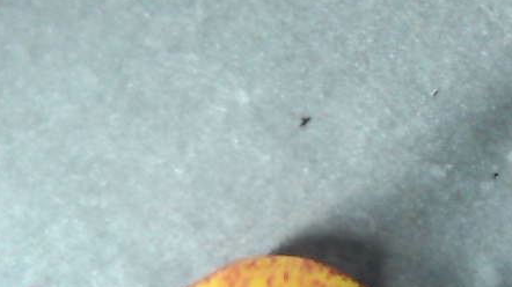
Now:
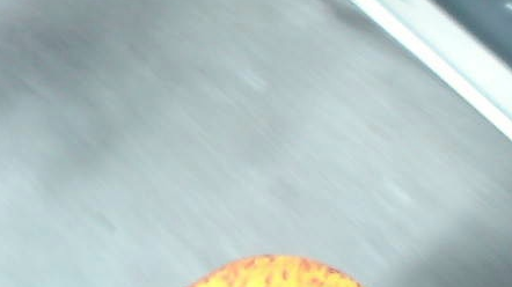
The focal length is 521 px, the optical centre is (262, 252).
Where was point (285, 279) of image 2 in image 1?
moved
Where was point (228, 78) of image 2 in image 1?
out of view
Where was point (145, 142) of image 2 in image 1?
out of view
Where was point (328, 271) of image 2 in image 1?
moved
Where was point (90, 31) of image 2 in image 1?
out of view
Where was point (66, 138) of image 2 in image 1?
out of view
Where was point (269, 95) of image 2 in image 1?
out of view
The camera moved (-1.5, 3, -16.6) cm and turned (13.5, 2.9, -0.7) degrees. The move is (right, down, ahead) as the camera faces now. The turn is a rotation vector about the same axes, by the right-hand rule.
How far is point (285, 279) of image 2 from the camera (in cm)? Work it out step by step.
In image 1: it moved, so can't triangulate
Depth ~ 10.0 cm
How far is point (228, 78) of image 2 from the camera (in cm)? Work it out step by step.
In image 1: out of view, so can't triangulate
Depth ~ 33.8 cm
